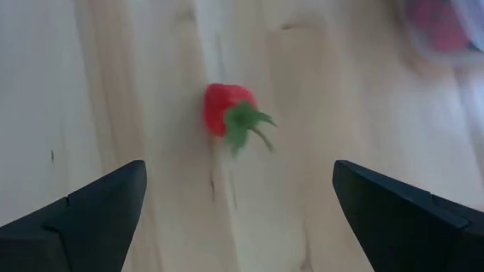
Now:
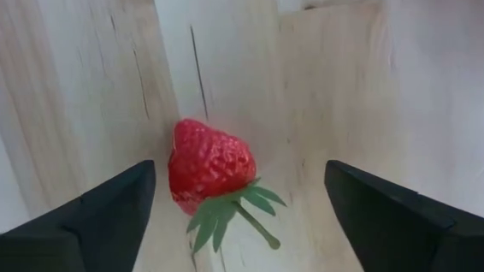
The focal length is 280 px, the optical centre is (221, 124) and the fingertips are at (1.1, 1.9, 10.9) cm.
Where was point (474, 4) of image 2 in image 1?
[376, 30]
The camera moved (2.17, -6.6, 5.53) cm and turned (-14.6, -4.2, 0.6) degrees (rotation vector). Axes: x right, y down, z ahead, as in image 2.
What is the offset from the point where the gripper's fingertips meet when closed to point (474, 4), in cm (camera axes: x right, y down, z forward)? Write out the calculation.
Match in image 1: (376, 30)
Lens distortion: small
Without the rotation = (376, 30) rotated by (14.6, 4.2, -0.6) degrees = (427, -69)
Shift in y = -69 - 4 = -73 px
Pixels from centre = -69 - 124 = -193 px
Depth = (focal length * move down - pixels from centre * move ahead) / shift = (280 * (-6.6) - (-193) * 5.53) / (-73) = (-1848 - (-1067.29)) / (-73) = -780.71 / (-73) = 10.7 cm
Right of the camera = (x - centre x) * depth / focal length = (474 - 221) * 10.7 / 280 = 9.7 cm
Down from the camera = (y - centre y) * depth / focal length = (4 - 124) * 10.7 / 280 = -4.6 cm
Offset = (right, down, depth) - fingertips = (9.7, -4.6, 10.7) - (1.1, 1.9, 10.9) = (8.6, -6.5, -0.2) cm
If I closed now, would that point be between the fingertips? no
